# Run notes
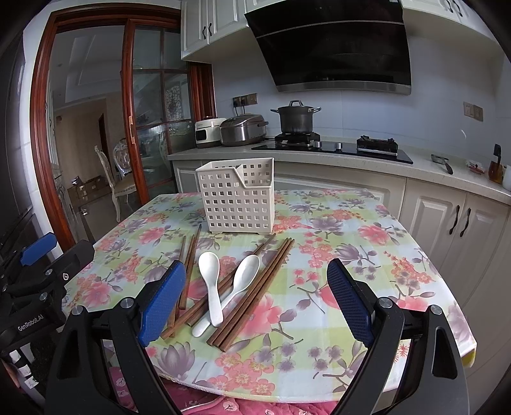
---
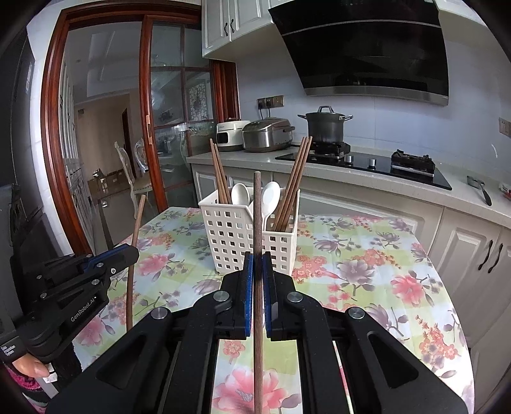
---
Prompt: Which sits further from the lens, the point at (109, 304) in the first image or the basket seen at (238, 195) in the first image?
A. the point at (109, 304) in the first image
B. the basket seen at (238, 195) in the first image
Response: B

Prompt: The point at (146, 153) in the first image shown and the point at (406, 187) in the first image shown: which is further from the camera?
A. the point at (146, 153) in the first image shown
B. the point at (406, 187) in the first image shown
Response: A

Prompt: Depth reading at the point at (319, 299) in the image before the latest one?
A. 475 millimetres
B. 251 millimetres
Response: B

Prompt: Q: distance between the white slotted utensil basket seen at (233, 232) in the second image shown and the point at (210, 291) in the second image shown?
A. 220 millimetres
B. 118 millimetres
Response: B

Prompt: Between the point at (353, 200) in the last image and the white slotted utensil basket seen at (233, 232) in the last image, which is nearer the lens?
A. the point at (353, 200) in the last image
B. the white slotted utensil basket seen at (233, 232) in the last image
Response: B

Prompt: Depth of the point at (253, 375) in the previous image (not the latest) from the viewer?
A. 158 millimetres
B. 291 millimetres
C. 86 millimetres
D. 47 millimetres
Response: A

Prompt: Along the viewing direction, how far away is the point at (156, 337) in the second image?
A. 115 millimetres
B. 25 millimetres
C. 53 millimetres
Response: C

